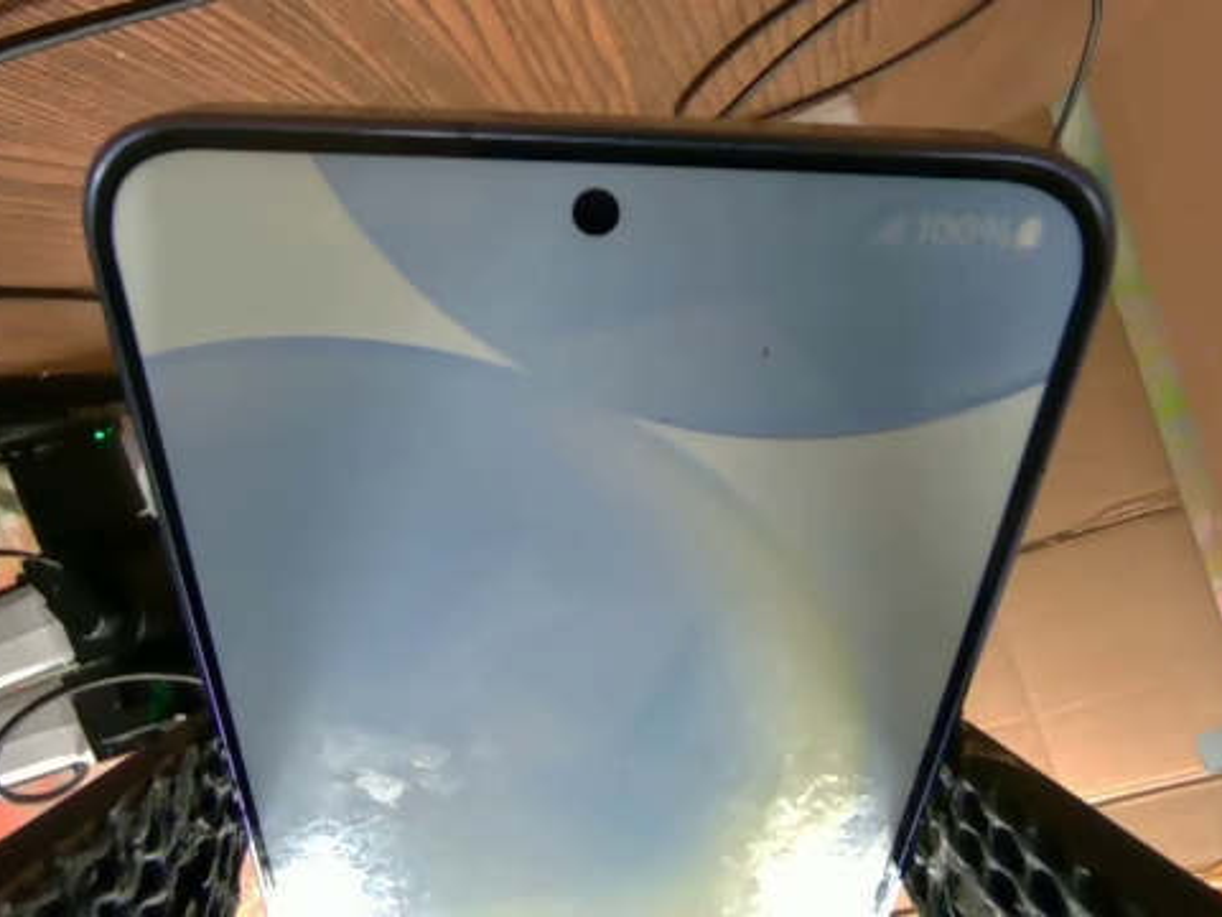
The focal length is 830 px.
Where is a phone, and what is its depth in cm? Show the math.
Position in the image: (596, 383)
Opposite edges: (160, 513), (1023, 518)
Apparent size = sqrt((1023 - 160)**2 + (518 - 513)**2) = 863 px
Real size ~ 7.5 cm
Distance from the camera = focal length * real size / apparent size = 830 * 7.5 / 863 = 7.2 cm
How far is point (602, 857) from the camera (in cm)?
9.4
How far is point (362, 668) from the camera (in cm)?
8.0
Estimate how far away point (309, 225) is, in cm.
6.1
